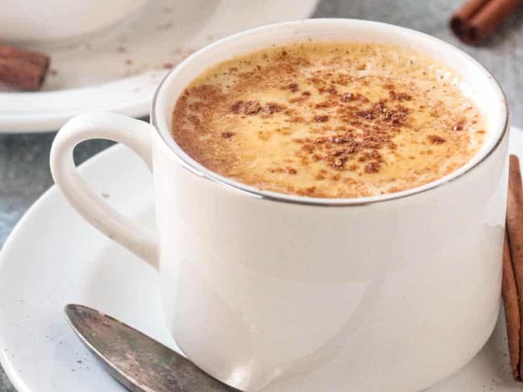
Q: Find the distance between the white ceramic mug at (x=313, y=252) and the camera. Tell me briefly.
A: About 19 inches.
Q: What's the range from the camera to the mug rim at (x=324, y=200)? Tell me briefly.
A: 18 inches from the camera.
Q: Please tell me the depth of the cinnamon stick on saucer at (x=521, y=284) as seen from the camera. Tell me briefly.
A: I'd say 21 inches.
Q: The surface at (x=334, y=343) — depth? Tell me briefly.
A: Roughly 19 inches.
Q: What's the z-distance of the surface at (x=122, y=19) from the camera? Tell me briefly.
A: It's roughly 27 inches from the lens.
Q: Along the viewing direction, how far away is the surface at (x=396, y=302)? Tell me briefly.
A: Somewhere near 19 inches.
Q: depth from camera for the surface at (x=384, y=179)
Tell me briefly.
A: The camera is 19 inches from the surface at (x=384, y=179).
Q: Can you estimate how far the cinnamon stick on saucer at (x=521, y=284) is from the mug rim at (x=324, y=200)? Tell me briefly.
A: The distance is about 3 inches.
